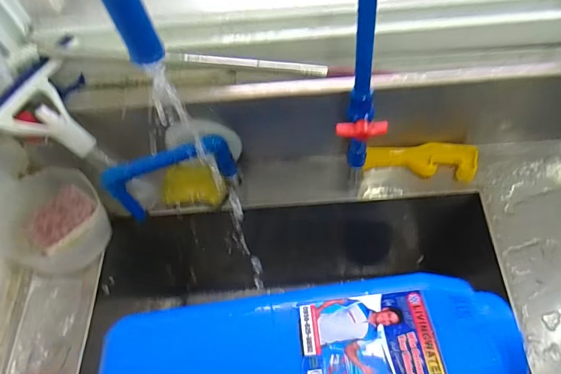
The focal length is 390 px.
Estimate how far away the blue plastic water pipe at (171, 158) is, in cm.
58.8
